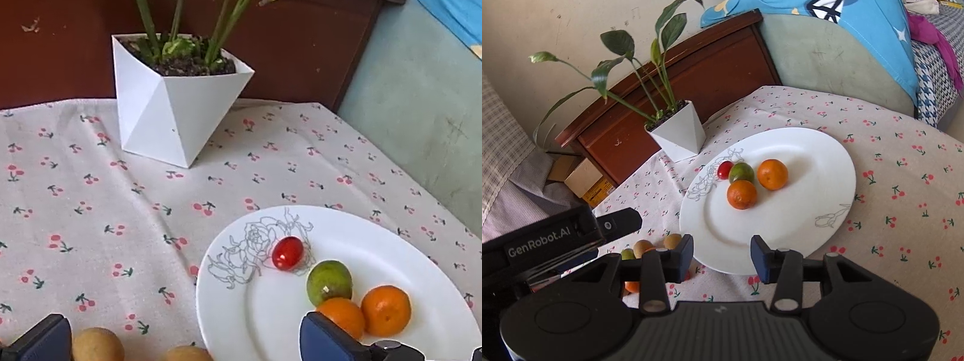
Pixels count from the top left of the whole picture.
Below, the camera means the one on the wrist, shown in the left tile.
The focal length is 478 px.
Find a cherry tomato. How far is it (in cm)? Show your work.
Location: (288, 253)
Edge pixels: (275, 267), (302, 239)
Size in the image = sqrt((302 - 275)^2 + (267 - 239)^2) = 39 px
Actual size: about 2.6 cm
Depth = focal length * actual size / size in the image = 478 * 2.6 / 39 = 31.9 cm
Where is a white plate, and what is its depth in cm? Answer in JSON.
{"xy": [426, 298], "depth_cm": 30.9}
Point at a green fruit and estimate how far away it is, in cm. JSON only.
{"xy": [328, 282], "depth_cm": 27.5}
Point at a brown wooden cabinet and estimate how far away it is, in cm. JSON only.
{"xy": [59, 22], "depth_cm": 34.8}
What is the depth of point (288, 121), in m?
0.484
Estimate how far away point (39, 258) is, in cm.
27.4
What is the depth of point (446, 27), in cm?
43.3
